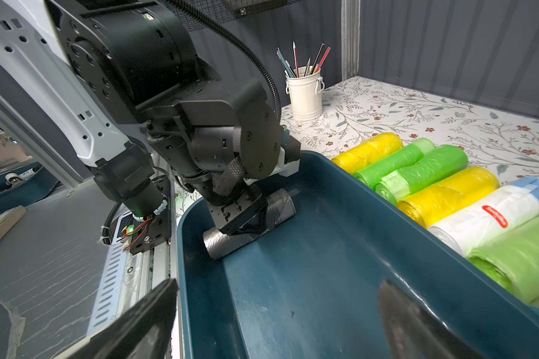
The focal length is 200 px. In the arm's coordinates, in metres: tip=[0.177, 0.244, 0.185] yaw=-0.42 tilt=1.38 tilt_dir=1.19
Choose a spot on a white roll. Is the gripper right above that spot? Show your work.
White roll: at (486, 218)
Where the gripper would land: below the image
Offset right in the image ≈ 0.220 m
Offset up in the image ≈ 0.116 m
Image right, in the arm's axes = (cos(yaw), sin(yaw)) = (cos(-0.42), sin(-0.42)) = (0.913, -0.408)
Image up, in the arm's axes = (-sin(yaw), cos(yaw)) = (0.408, 0.913)
Move = offset right × image right + offset up × image up = 0.220 × (0.913, -0.408) + 0.116 × (0.408, 0.913) = (0.248, 0.016) m
Goal = tip + move = (0.177, 0.244) + (0.248, 0.016) = (0.425, 0.260) m
Distance to move = √(0.248² + 0.016²) = 0.249 m
Lined up (within 0.02 m)? 0.249 ≥ 0.02, so no
